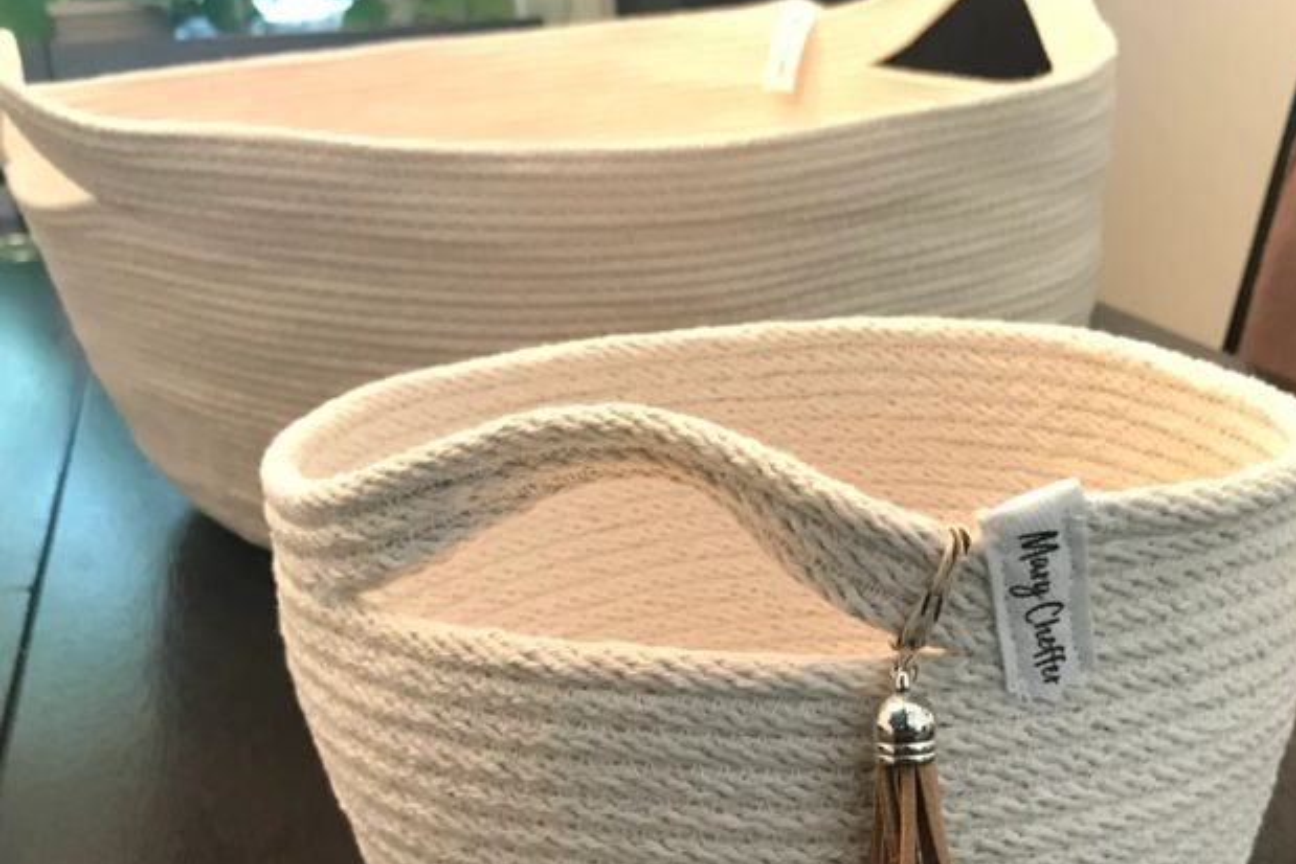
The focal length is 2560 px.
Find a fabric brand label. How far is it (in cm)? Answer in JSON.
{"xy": [1041, 588], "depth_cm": 43.7}
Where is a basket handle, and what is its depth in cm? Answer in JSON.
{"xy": [576, 452], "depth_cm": 44.8}
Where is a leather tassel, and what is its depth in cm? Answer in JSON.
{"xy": [911, 854], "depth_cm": 44.3}
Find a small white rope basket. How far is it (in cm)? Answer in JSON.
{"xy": [733, 672], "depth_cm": 44.1}
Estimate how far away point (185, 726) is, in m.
0.661
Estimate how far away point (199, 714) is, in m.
0.669
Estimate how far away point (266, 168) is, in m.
0.666
